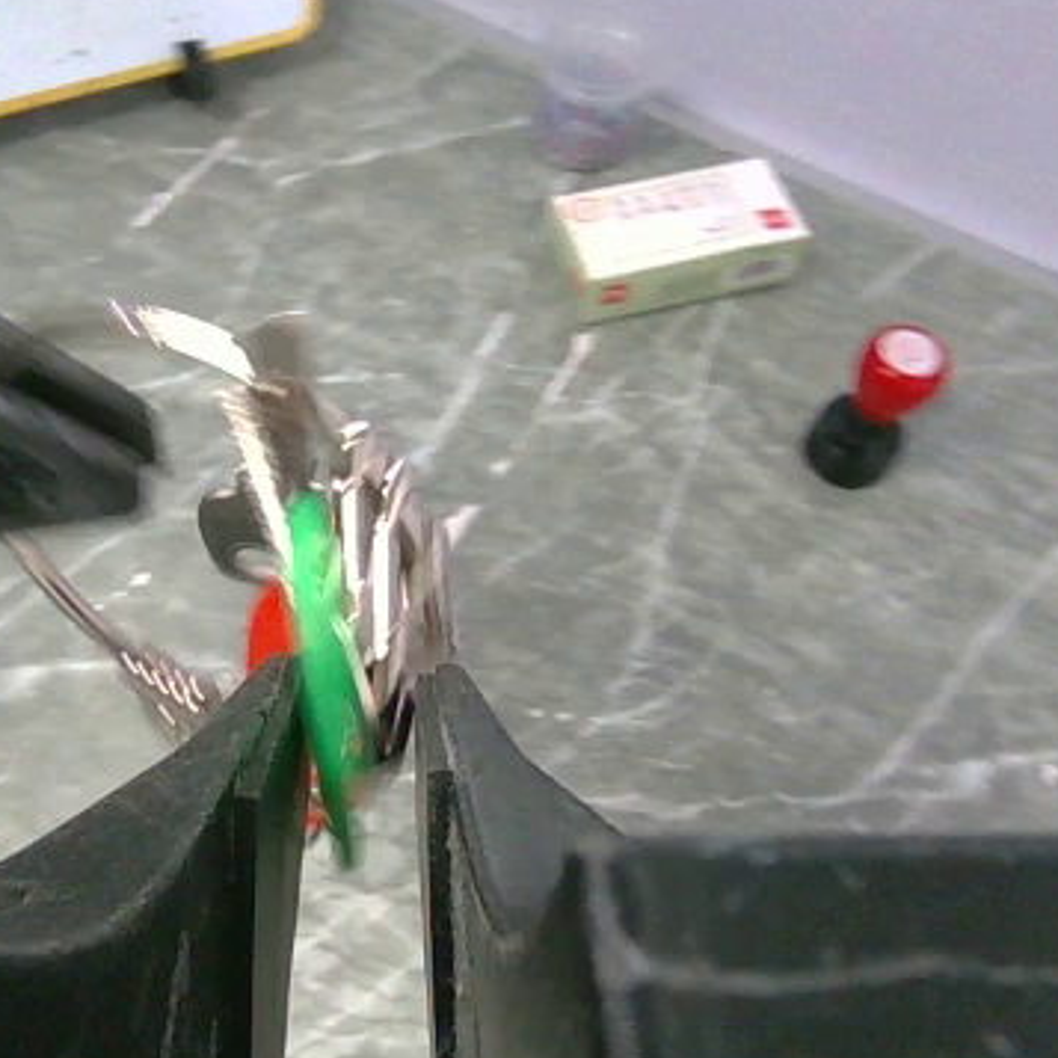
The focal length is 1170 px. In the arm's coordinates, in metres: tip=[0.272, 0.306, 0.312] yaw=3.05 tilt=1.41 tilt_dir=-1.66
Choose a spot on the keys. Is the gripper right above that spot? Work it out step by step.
Keys: pixel (330, 582)
Going straight down, the gripper lands at: (386, 674)
Offset right in the picture: about -0.007 m
Offset up in the picture: about 0.009 m
Picture right, in the arm's axes = (cos(yaw), sin(yaw)) = (cos(3.05), sin(3.05)) = (-0.996, 0.091)
Picture up, in the arm's axes = (-sin(yaw), cos(yaw)) = (-0.091, -0.996)
Move = offset right * picture right + offset up * picture up = -0.007 * (-0.996, 0.091) + 0.009 * (-0.091, -0.996) = (0.006, -0.010) m
Target = tip + move = (0.272, 0.306) + (0.006, -0.010) = (0.278, 0.296) m
Length of the move = sqrt(0.006^2 + (-0.010)^2) = 0.012 m
Lined up (within 0.02 m)? 0.012 < 0.02, so yes
